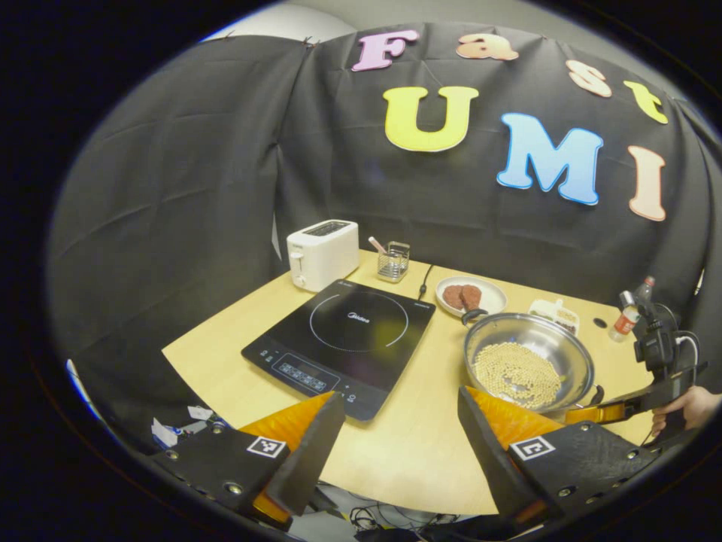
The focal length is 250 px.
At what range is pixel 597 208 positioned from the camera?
0.459 metres

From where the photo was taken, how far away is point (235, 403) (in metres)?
0.340

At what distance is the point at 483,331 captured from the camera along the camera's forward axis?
44.8 centimetres

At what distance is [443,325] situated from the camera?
0.544 m

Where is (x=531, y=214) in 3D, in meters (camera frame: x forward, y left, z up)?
(0.592, -0.521, 0.210)

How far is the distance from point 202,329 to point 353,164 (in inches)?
30.41

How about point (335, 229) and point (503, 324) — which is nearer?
point (503, 324)

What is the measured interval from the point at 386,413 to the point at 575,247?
2.578 ft

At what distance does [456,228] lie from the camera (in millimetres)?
733

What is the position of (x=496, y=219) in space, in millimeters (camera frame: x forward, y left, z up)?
(657, -423, 191)

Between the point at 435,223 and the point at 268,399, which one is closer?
the point at 268,399

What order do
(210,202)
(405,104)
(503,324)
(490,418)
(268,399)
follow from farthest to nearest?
(210,202)
(405,104)
(503,324)
(268,399)
(490,418)

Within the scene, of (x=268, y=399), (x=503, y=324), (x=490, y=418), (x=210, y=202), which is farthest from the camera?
(x=210, y=202)

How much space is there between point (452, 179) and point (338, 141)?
1.494 feet

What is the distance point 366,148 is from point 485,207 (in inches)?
18.52

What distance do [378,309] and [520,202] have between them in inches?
22.40

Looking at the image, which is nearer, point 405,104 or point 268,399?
point 268,399

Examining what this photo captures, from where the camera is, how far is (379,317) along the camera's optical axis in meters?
0.514

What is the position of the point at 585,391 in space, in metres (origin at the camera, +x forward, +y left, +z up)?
(0.223, -0.376, -0.244)

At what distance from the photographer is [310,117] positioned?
790mm

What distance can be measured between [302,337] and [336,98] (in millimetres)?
945

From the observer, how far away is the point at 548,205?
1.806ft

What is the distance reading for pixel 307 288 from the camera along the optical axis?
670 mm
